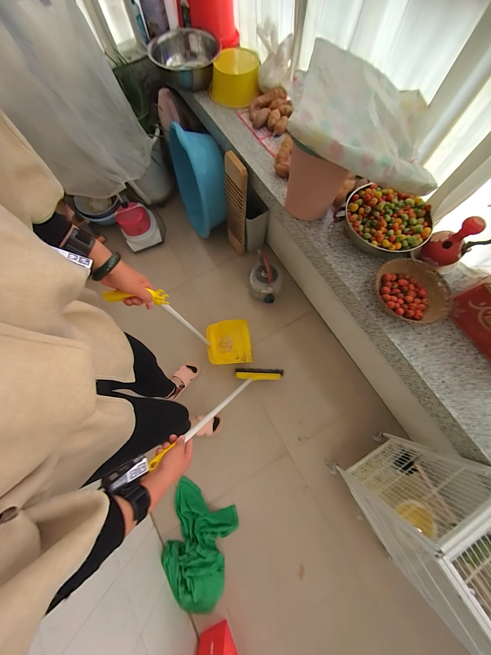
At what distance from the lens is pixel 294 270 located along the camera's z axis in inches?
54.44

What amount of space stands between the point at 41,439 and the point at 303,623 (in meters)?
1.488

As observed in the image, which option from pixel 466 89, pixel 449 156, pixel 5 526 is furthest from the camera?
pixel 449 156

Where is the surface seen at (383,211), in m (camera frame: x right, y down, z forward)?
(0.494, -0.415, 0.768)

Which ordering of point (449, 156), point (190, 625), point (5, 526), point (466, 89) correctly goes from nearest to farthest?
point (5, 526) → point (466, 89) → point (449, 156) → point (190, 625)

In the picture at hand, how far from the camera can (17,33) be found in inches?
25.32

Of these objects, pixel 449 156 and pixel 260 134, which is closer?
pixel 449 156

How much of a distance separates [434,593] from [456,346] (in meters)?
0.856

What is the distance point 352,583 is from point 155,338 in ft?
4.885

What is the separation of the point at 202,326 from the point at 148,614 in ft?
4.256

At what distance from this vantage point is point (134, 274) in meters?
0.455

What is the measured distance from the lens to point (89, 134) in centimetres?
84.6

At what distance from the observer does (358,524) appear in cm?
105.4

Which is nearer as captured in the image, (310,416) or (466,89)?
(466,89)

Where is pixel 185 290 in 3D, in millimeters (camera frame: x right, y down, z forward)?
(-427, -264, 1518)

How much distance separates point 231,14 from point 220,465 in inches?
83.05

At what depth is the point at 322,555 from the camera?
1.038 meters

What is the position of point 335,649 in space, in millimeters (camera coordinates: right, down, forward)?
(370, 1326, 889)

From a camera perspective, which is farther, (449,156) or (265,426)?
(265,426)

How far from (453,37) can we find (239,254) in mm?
1121

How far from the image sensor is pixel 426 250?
0.753 metres

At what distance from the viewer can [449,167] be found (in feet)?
2.369

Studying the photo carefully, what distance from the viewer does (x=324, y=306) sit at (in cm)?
135.2
